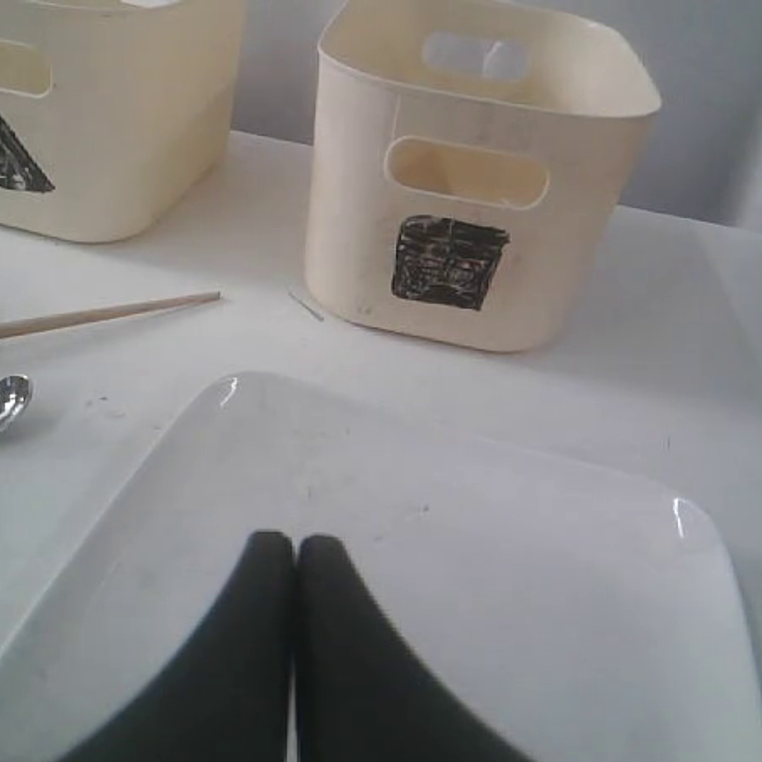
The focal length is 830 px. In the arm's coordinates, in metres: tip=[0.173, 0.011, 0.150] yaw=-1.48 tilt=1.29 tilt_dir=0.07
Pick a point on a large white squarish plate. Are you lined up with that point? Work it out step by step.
Large white squarish plate: at (516, 539)
Where the gripper would land if lowered straight down: below the image
Gap right in the image ≈ 0.108 m
Gap up in the image ≈ 0.165 m
Image right, in the arm's axes = (cos(yaw), sin(yaw)) = (cos(-1.48), sin(-1.48)) = (0.091, -0.996)
Image up, in the arm's axes = (-sin(yaw), cos(yaw)) = (0.996, 0.091)
Move = gap right × image right + gap up × image up = 0.108 × (0.091, -0.996) + 0.165 × (0.996, 0.091) = (0.174, -0.093) m
Target = tip + move = (0.173, 0.011) + (0.174, -0.093) = (0.347, -0.082) m
Length of the move = √(0.174² + (-0.093)²) = 0.197 m
Lined up (within 0.02 m)? 0.197 ≥ 0.02, so no
